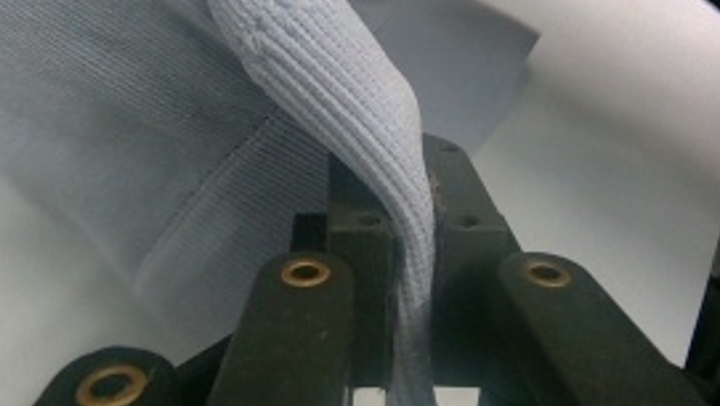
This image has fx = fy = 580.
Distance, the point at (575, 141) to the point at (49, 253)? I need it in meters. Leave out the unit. 0.204
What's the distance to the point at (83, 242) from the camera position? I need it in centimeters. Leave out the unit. 17.6
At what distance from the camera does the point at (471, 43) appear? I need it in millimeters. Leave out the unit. 249
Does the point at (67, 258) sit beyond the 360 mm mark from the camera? No
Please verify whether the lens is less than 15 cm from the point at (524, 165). No
